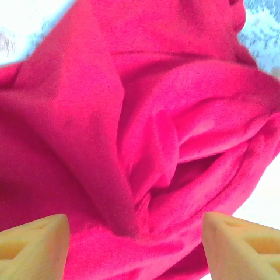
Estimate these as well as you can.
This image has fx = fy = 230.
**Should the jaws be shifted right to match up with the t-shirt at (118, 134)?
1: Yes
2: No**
2

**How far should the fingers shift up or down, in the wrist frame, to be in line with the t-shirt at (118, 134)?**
Up 0.4 inches

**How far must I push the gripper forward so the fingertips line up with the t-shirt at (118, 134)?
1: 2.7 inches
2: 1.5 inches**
1

